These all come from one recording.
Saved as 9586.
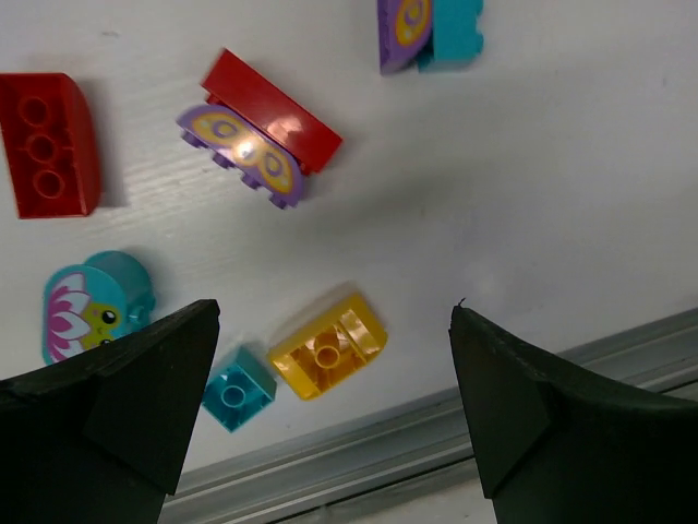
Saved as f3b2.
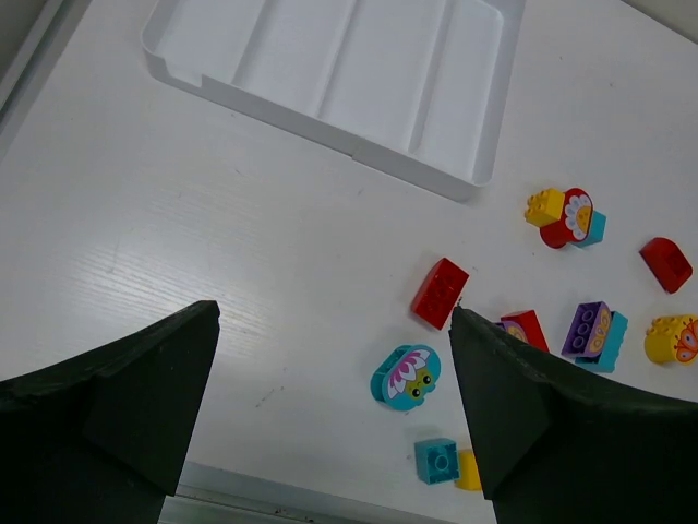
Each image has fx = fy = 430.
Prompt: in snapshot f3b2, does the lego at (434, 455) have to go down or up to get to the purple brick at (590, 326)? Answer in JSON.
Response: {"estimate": "up"}

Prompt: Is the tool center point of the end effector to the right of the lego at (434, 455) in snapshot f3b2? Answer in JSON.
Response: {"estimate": false}

